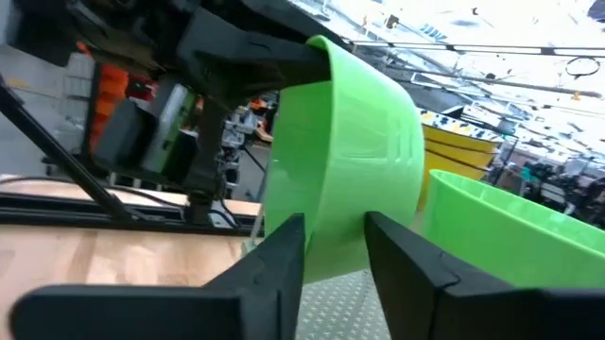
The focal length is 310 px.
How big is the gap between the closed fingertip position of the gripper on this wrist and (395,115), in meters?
0.047

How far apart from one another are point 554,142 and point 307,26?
527.6 centimetres

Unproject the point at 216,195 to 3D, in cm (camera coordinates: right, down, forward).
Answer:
(-18.9, 5.6, 65.8)

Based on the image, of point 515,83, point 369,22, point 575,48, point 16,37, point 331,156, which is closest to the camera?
point 331,156

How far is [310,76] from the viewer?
141 mm

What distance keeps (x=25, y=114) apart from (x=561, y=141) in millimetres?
5358

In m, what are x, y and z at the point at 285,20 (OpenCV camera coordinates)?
(-0.009, -0.072, 0.146)

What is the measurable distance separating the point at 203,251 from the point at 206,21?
0.532 m

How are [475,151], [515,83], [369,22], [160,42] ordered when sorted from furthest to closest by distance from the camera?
1. [369,22]
2. [515,83]
3. [475,151]
4. [160,42]

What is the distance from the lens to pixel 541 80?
3943mm

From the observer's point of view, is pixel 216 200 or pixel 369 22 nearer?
pixel 216 200

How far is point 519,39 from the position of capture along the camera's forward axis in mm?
3796

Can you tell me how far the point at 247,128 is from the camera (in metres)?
2.247

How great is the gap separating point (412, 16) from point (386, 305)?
5332mm

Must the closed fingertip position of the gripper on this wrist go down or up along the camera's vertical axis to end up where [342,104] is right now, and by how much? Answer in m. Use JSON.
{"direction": "up", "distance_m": 0.041}

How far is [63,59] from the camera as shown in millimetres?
207

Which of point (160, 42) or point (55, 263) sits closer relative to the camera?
point (160, 42)

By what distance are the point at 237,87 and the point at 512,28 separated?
16.005 feet

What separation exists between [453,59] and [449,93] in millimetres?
511

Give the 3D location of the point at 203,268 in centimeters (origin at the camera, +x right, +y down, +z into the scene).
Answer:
(-18.2, 17.9, 54.9)

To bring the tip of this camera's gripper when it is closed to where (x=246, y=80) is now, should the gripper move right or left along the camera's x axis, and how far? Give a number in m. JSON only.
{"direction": "left", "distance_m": 0.041}

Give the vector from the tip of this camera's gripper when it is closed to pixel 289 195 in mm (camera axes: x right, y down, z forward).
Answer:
(-19, -3, 67)

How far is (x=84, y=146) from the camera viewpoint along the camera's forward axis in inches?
88.93

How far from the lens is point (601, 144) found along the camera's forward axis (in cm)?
384.7

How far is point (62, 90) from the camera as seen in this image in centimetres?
237.2

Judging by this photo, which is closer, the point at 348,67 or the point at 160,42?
the point at 348,67

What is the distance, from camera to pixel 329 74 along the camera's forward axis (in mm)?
137
